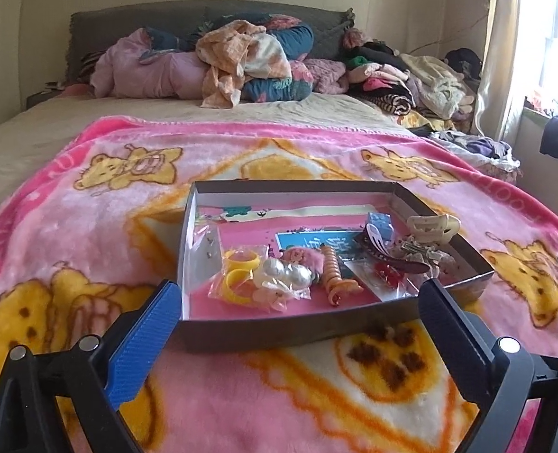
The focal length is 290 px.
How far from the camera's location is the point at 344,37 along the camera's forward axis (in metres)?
1.746

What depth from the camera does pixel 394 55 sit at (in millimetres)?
1645

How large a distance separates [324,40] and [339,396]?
2.148m

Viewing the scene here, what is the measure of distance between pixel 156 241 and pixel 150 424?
7.98 inches

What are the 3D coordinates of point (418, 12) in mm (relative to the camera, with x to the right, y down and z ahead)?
(1201, -1856, 1826)

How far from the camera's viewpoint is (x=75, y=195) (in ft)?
1.241

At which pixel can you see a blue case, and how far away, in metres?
(381,225), 0.329 metres

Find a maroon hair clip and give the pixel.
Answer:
(393, 257)

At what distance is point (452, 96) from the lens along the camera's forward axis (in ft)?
4.687

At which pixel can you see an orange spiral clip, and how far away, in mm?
(332,276), 263 mm

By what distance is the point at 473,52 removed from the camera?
152.3 centimetres

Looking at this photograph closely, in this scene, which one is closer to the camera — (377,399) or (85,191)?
(377,399)

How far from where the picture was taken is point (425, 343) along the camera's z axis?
0.220 m

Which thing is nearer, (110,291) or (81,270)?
(110,291)

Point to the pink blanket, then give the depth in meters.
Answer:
[61,243], 0.281 meters

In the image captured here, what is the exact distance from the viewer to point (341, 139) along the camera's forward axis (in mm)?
737

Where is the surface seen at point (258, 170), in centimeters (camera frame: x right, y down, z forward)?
(-3.6, -9.8, 50.5)

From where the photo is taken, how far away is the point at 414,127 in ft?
5.043

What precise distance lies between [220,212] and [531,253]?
0.479 m

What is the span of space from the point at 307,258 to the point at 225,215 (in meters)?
0.148

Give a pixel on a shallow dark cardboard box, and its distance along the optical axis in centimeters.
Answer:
(298,330), 20.4 centimeters
